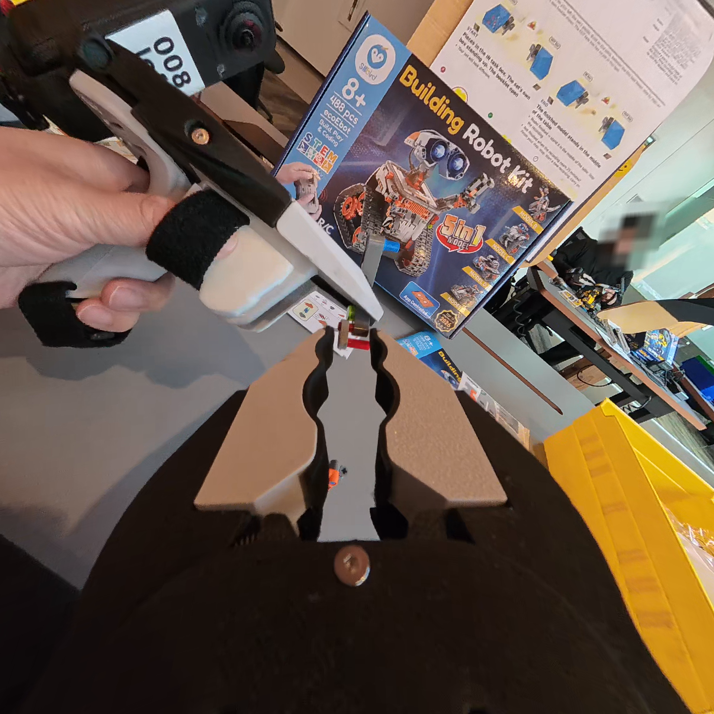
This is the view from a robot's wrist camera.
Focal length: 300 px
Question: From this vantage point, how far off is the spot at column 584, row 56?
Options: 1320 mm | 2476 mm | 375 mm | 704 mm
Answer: 375 mm

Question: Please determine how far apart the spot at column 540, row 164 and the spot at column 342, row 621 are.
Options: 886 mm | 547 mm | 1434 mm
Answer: 547 mm

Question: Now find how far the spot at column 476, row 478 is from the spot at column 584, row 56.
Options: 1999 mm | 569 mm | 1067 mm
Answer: 569 mm

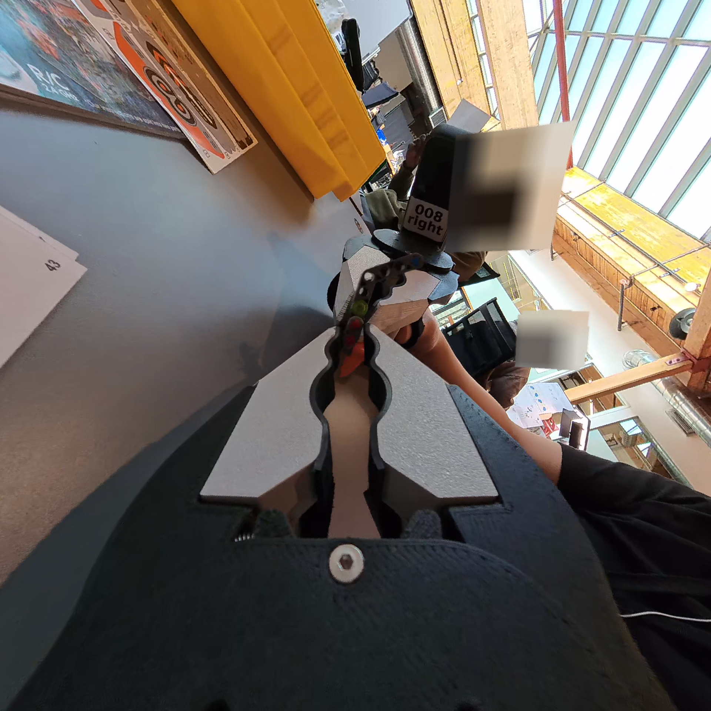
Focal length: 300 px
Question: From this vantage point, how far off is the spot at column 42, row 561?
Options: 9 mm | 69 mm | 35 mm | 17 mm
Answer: 69 mm

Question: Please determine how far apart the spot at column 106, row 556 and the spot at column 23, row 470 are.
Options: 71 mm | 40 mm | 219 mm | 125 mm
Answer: 40 mm

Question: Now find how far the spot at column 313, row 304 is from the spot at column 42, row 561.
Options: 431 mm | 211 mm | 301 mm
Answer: 211 mm

